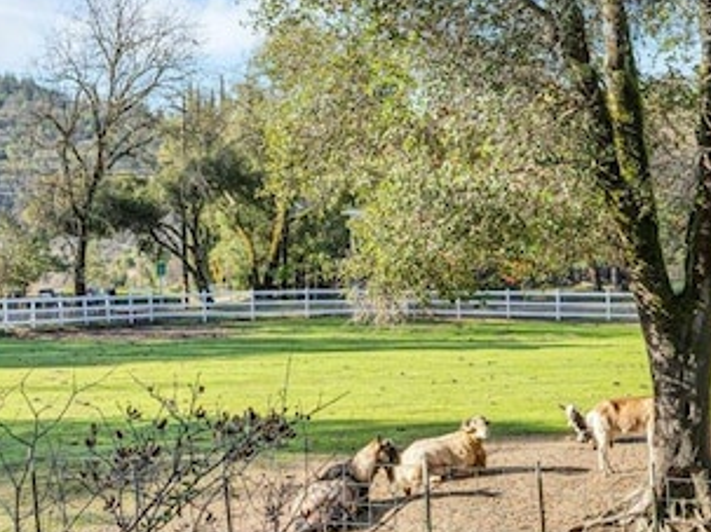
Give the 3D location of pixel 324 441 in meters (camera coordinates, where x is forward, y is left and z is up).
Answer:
(12.91, 0.34, -2.00)

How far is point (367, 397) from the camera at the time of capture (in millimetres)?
16717

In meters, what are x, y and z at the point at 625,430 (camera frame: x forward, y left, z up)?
(9.91, -2.39, -1.45)

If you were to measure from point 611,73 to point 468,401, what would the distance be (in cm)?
904

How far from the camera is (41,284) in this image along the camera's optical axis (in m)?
50.1

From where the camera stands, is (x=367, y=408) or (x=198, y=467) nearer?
(x=198, y=467)

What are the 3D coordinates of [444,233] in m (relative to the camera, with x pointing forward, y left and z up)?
(7.64, -0.60, 0.22)

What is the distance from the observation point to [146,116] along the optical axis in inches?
1454

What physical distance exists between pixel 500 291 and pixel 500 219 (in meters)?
29.1

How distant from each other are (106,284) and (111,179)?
21.8m

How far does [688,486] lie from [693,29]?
11.1ft

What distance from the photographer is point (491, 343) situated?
86.7 ft

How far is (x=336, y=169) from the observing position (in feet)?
28.4

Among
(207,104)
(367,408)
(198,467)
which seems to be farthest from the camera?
(207,104)

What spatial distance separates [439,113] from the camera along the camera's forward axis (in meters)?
7.70

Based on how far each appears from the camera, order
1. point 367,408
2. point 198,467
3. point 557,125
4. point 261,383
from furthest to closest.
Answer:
point 261,383 > point 367,408 > point 557,125 > point 198,467

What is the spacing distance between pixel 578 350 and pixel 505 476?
1497 centimetres

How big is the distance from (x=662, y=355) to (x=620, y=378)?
10.7 metres

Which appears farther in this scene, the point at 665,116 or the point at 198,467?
the point at 665,116

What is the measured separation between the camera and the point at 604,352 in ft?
78.2

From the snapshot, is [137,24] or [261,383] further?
[137,24]

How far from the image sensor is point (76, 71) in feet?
116

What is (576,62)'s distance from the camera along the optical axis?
764 cm
